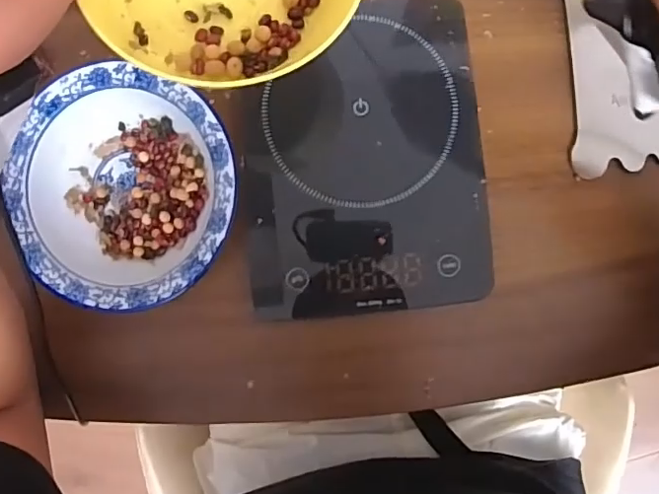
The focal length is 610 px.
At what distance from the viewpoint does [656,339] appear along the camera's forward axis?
0.385 meters

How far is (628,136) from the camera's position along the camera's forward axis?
37.5 centimetres

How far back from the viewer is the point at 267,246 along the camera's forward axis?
14.04 inches

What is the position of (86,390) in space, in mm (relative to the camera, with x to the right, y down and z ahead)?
(-164, 104, 388)

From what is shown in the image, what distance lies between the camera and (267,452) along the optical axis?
0.488 meters

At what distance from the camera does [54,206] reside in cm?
34.8

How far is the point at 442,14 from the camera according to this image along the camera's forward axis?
0.356 meters

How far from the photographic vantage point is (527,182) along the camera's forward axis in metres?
0.368

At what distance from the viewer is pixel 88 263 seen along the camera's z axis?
345mm

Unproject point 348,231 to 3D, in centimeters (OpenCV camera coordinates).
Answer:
(1.1, -0.9, 35.7)

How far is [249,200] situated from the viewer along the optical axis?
1.169 feet
